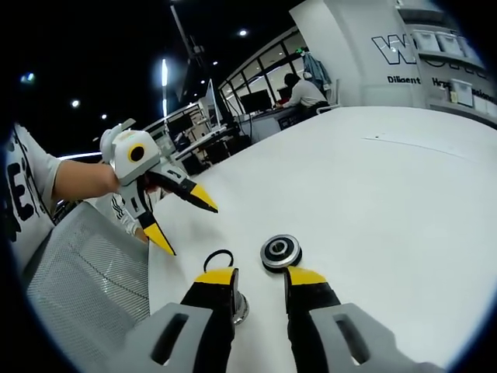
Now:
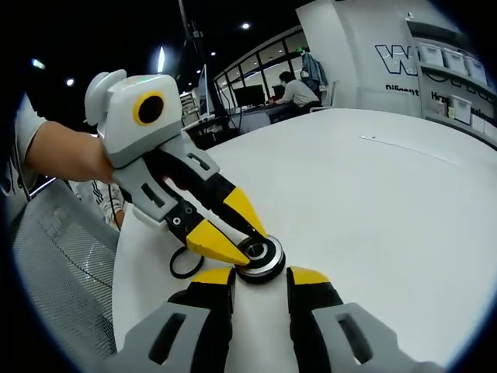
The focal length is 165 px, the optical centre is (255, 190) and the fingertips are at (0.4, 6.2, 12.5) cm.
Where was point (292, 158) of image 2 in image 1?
[301, 166]
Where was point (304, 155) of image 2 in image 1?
[312, 162]
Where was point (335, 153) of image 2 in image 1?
[340, 157]
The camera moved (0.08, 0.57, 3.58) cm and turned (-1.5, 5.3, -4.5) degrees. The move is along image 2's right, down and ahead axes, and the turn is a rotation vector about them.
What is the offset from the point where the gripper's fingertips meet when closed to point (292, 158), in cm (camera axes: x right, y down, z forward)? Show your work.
In image 1: (301, 166)
Lens distortion: small
Corrected for the turn = (301, 166) rotated by (1.5, -5.3, 4.5) degrees = (287, 165)
Shift in y = 165 - 158 = 7 px, too small to triangulate
Depth ~ 31.6 cm
Right of the camera ~ 7.3 cm
Down from the camera ~ -6.3 cm
Offset = (right, down, depth) - fingertips = (7.3, -6.3, 31.6) - (0.4, 6.2, 12.5) = (6.9, -12.5, 19.1) cm
Is that point where the fingertips would close? no
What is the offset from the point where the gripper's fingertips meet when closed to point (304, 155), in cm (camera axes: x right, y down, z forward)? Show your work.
In image 1: (312, 162)
Lens distortion: small
Corrected for the turn = (312, 162) rotated by (1.5, -5.3, 4.5) degrees = (298, 162)
Shift in y = 162 - 155 = 7 px, too small to triangulate
Depth ~ 31.4 cm
Right of the camera ~ 9.7 cm
Down from the camera ~ -7.0 cm
Offset = (right, down, depth) - fingertips = (9.7, -7.0, 31.4) - (0.4, 6.2, 12.5) = (9.3, -13.2, 18.9) cm
Is that point where the fingertips would close? no
